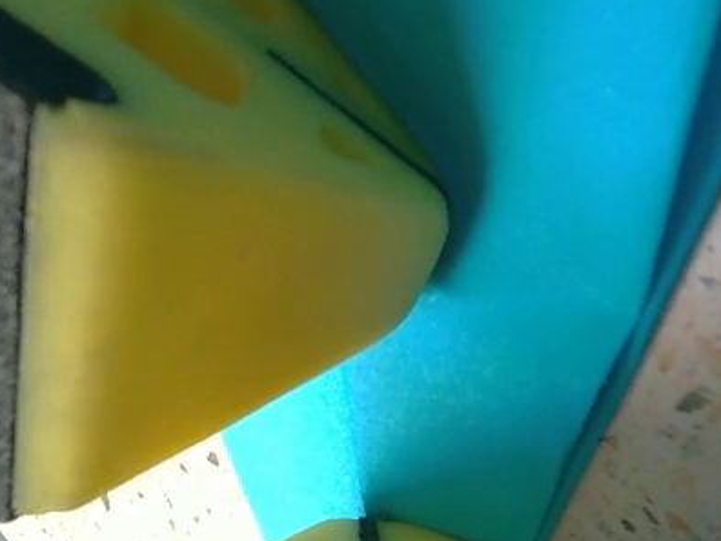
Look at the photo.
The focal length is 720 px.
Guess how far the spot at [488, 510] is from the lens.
approximately 7.7 centimetres
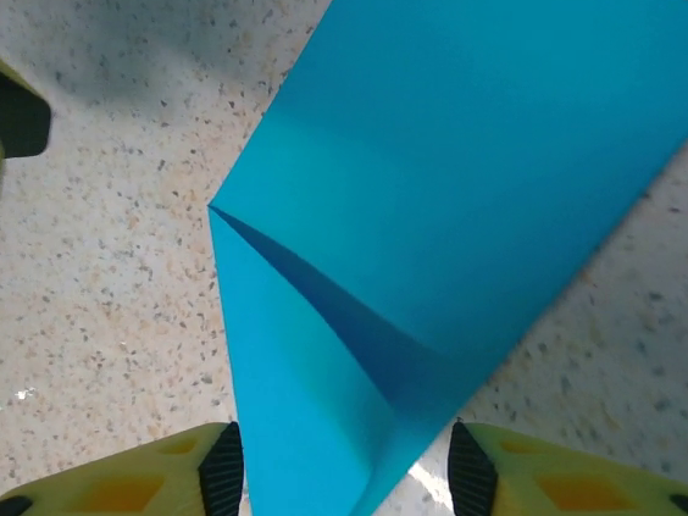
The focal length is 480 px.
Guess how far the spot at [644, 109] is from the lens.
approximately 10.6 centimetres
